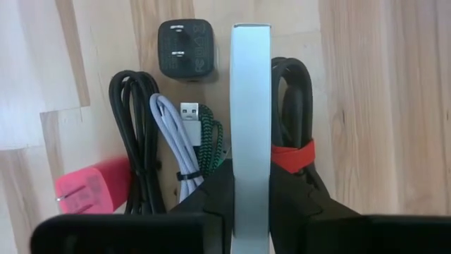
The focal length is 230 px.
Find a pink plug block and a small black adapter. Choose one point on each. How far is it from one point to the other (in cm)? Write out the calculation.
Pink plug block: at (91, 190), depth ~ 14.3 cm
Small black adapter: at (185, 34), depth ~ 12.9 cm
Difference across the image ~ 11.0 cm
Depth difference = 14.3 - 12.9 = 1.4 cm
Straight-line distance = sqrt(difference across the image**2 + depth difference**2) = sqrt(11.0**2 + 1.4**2) = 11.1 cm
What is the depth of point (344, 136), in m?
0.17
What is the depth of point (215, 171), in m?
0.09
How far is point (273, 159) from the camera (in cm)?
14.9
